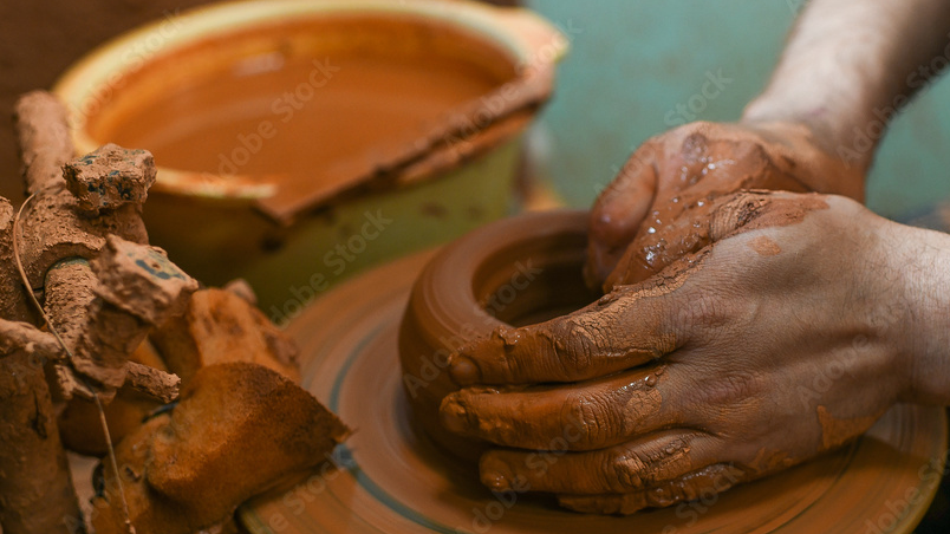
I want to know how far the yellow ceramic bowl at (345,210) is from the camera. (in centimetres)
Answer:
72.6
